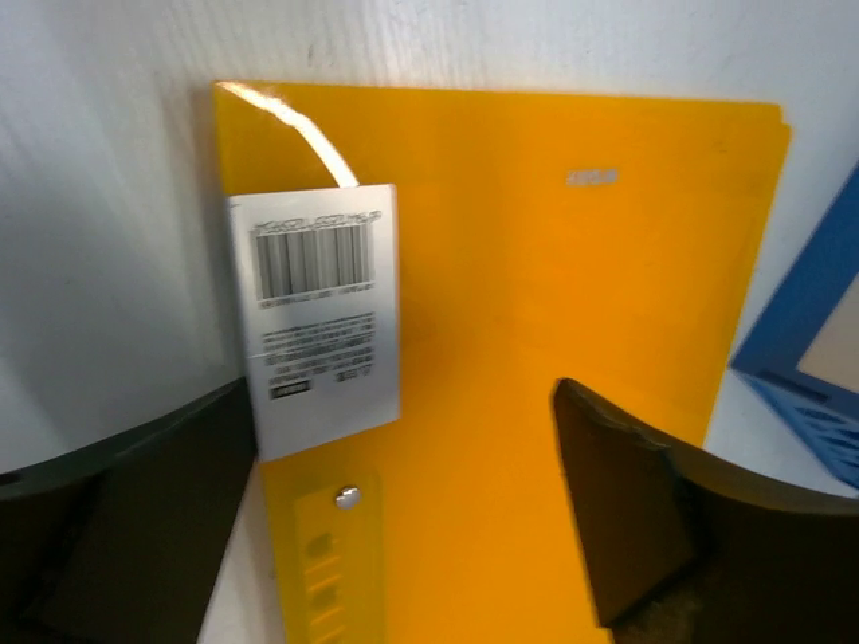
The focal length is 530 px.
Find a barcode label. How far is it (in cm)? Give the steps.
Pixel: (299, 262)
Opposite edges: (256, 268), (372, 255)
Size in pixels = √((372 − 256)² + (268 − 255)²) = 117 px
Real size ≈ 3.0 cm
Distance from the camera = focal length × real size ÷ size in pixels = 530 × 3.0 ÷ 117 = 13.6 cm
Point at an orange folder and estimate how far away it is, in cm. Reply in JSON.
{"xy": [580, 231], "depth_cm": 18.5}
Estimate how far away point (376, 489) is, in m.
0.175
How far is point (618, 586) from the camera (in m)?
0.098
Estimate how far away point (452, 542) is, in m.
0.208
